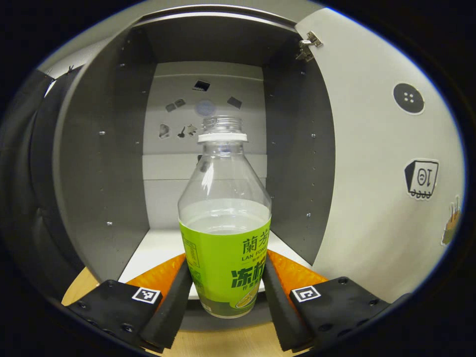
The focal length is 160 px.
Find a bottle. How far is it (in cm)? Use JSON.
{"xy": [225, 233], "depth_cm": 8.2}
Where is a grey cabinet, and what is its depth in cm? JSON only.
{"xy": [103, 163], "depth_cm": 19.1}
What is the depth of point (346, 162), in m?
0.169
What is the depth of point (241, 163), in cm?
10.0
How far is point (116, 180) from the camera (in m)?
0.236
